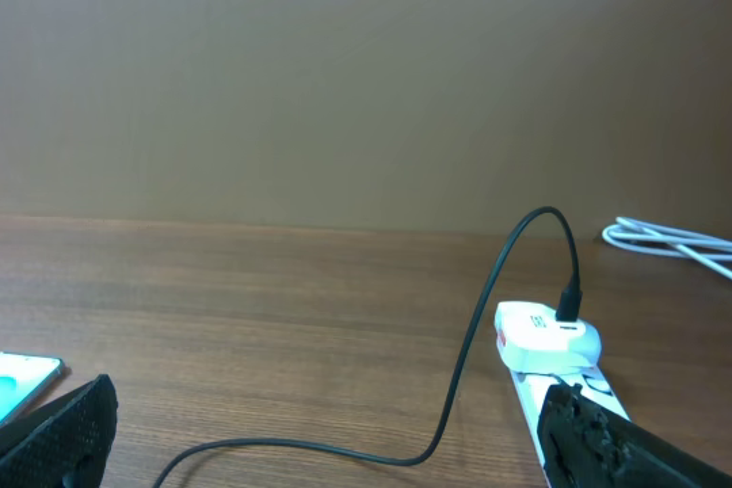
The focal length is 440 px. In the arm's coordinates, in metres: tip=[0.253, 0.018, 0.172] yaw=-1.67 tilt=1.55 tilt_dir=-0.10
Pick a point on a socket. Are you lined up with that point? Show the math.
Socket: at (551, 338)
Going straight down, the gripper lands: below the image
Error right in the image ≈ 0.163 m
Error up in the image ≈ 0.193 m
Image right, in the arm's axes = (cos(yaw), sin(yaw)) = (cos(-1.67), sin(-1.67)) = (-0.099, -0.995)
Image up, in the arm's axes = (-sin(yaw), cos(yaw)) = (0.995, -0.099)
Move = error right × image right + error up × image up = 0.163 × (-0.099, -0.995) + 0.193 × (0.995, -0.099) = (0.176, -0.181) m
New position = tip + move = (0.253, 0.018) + (0.176, -0.181) = (0.429, -0.163) m
Length of the move = √(0.176² + (-0.181)²) = 0.252 m
Lined up (within 0.02 m)? 0.252 ≥ 0.02, so no
